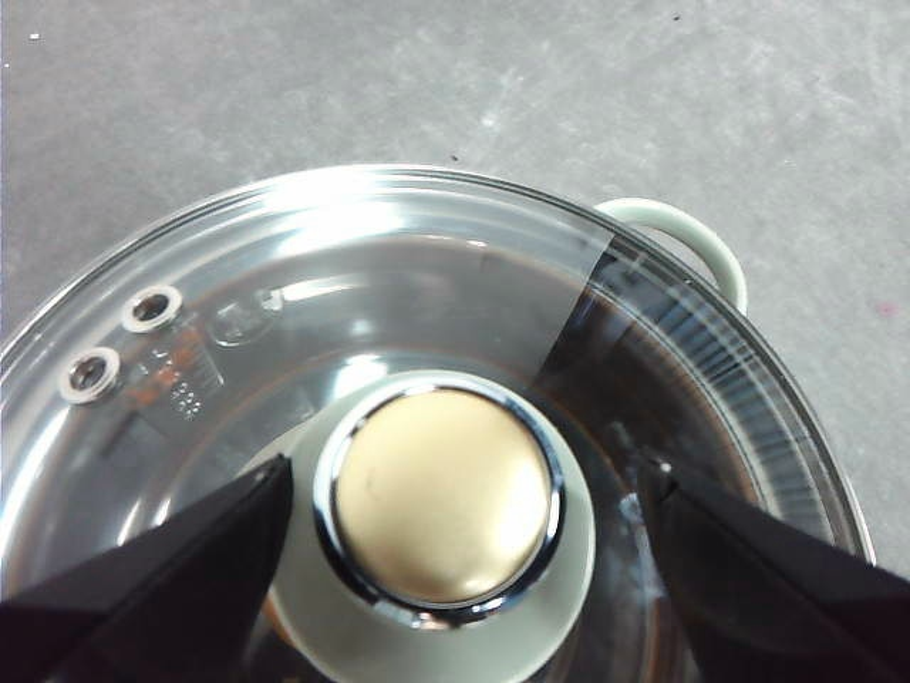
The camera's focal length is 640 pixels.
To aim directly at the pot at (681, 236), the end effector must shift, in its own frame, up.
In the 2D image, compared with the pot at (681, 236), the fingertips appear lower.
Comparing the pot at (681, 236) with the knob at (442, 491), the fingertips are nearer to the knob.
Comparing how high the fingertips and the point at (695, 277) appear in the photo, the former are lower.
